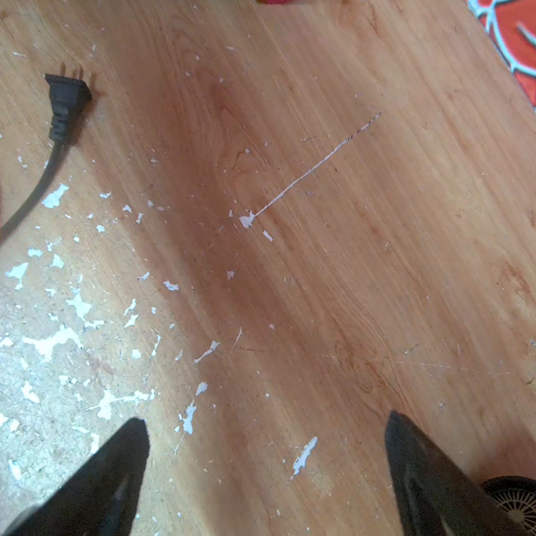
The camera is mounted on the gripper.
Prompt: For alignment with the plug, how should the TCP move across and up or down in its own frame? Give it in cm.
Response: 14.7 cm left, 9.1 cm up

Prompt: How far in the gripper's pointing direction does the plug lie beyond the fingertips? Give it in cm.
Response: 18.2 cm

